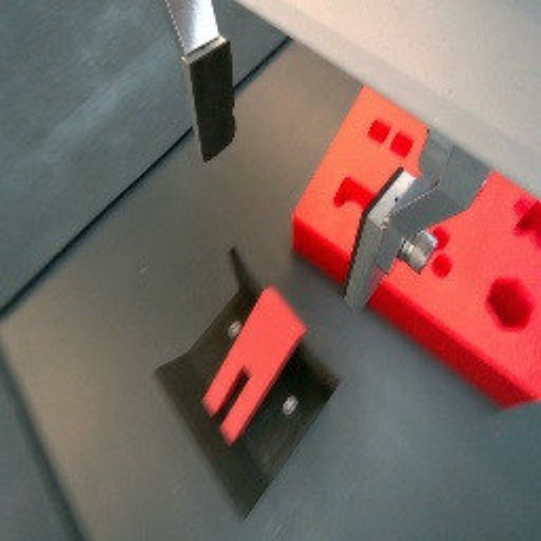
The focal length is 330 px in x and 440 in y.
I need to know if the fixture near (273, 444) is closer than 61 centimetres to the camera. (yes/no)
yes

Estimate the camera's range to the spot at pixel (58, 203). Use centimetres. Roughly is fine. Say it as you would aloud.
thirty-six centimetres

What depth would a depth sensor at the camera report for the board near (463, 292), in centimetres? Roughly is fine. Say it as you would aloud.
twenty-eight centimetres

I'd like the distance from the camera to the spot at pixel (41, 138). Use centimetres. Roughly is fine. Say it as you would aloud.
thirty-five centimetres

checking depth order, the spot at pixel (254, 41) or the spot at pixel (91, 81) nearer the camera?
the spot at pixel (91, 81)

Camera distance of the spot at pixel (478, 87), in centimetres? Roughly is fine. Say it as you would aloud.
six centimetres

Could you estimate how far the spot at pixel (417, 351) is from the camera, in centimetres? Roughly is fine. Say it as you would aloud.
thirty-two centimetres

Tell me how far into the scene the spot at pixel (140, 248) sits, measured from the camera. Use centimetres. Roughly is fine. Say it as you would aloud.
thirty-seven centimetres

